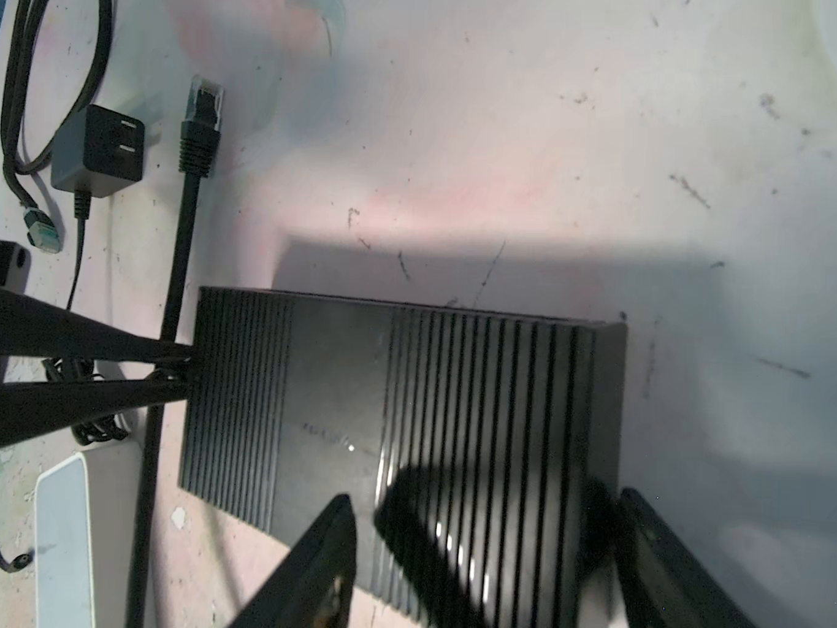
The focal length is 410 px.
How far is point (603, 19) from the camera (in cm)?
11.0
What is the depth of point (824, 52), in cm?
8.6
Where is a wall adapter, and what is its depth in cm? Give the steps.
Position in the image: (97, 154)
Endpoints: (52, 148), (143, 154)
Size in pixels = sqrt((143 - 52)^2 + (154 - 148)^2) = 91 px
Physical size: about 5.1 cm
Distance from the camera = focal length * physical size / size in pixels = 410 * 5.1 / 91 = 23.0 cm
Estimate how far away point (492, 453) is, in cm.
8.6
